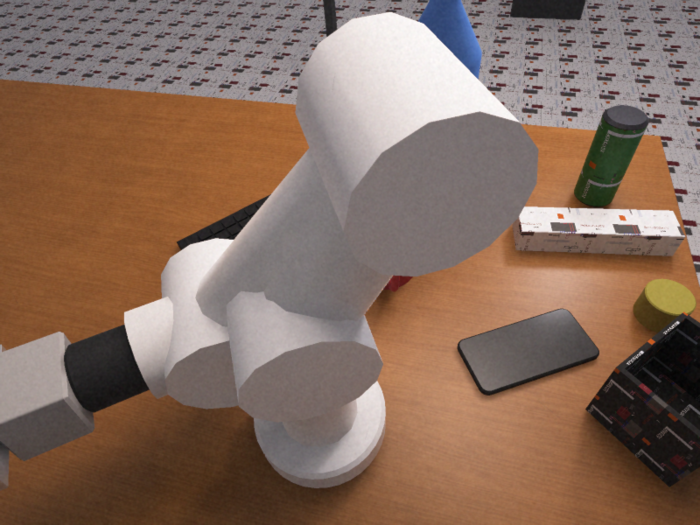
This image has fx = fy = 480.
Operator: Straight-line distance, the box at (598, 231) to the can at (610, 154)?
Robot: 10.3 centimeters.
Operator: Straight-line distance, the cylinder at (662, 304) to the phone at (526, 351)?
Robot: 15.7 centimeters.
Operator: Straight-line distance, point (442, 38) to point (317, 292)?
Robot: 33.5 centimeters.
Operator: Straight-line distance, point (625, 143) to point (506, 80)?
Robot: 194.0 centimeters.
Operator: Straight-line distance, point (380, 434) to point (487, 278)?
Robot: 25.7 centimeters.
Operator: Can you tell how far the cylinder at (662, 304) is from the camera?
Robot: 52.2 centimeters.
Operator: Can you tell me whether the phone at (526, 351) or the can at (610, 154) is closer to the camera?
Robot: The phone.
